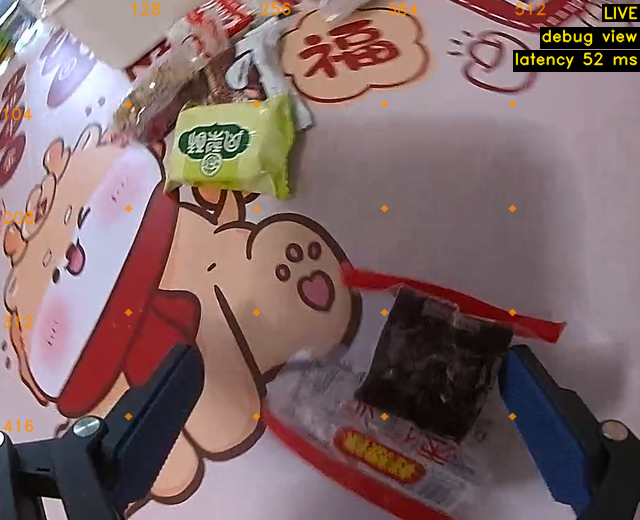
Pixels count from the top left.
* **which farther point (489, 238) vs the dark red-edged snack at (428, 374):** Point (489, 238)
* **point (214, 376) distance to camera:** 14.6 centimetres
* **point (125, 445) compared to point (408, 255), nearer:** Point (125, 445)
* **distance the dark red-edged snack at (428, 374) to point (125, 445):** 8.7 centimetres
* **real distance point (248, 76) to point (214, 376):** 13.6 centimetres
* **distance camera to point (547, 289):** 12.0 centimetres
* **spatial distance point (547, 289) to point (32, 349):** 27.4 centimetres
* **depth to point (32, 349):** 18.5 centimetres
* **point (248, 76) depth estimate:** 16.7 centimetres
